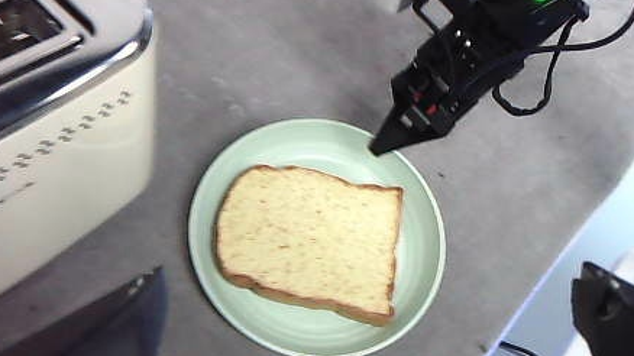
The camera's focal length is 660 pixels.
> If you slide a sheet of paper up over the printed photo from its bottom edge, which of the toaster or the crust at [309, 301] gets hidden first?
the crust
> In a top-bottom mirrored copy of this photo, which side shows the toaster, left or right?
left
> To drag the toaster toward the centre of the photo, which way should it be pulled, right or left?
right
